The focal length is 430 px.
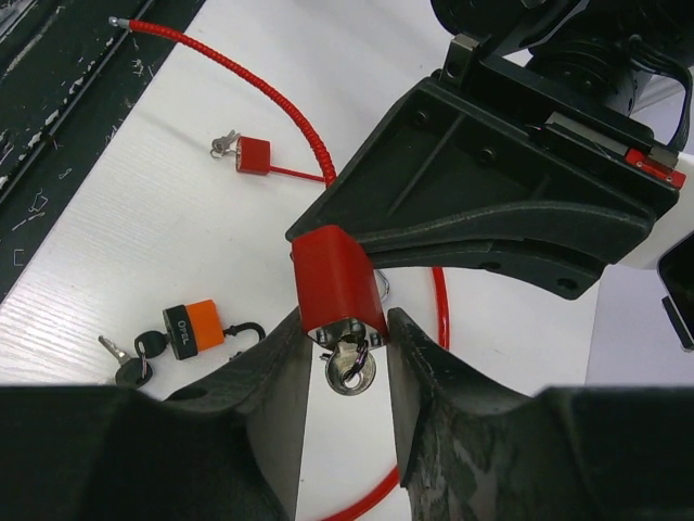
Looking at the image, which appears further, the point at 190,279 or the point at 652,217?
the point at 190,279

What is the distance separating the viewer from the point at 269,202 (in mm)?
439

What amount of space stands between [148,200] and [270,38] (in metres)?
0.233

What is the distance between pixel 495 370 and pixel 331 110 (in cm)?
38.9

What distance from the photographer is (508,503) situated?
4.0cm

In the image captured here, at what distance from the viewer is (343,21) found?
525mm

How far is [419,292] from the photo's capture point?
0.516 m

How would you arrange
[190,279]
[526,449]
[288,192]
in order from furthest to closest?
[288,192] → [190,279] → [526,449]

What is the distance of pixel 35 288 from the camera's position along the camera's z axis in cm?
33.3

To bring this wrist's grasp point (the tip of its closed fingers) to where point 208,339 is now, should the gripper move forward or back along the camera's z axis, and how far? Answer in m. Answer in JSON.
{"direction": "forward", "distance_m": 0.223}

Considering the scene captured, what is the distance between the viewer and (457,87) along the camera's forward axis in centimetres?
16.3

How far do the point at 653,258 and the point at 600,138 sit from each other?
60mm

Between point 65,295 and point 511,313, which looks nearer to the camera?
point 65,295

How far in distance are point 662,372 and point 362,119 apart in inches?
20.45

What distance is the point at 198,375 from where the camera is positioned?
381 millimetres

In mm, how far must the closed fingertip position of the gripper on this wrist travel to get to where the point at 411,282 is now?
371

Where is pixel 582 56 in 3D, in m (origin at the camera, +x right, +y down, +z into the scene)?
(0.101, -0.091, 0.183)

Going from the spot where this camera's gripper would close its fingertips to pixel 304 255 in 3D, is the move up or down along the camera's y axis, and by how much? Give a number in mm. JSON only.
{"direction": "up", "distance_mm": 22}

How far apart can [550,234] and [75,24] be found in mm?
439

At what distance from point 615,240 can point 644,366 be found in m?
0.564

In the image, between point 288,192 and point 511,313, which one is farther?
point 511,313

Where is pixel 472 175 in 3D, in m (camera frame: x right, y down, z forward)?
(0.046, -0.034, 0.160)

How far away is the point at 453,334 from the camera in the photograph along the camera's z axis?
0.533 meters

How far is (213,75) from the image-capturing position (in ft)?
1.417

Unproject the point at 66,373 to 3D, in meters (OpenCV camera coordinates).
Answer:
(-0.226, 0.086, 0.334)

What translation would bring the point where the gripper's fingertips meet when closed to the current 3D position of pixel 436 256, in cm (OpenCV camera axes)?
(3.3, -2.2, 1.3)

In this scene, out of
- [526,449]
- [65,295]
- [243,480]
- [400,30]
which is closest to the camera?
[526,449]
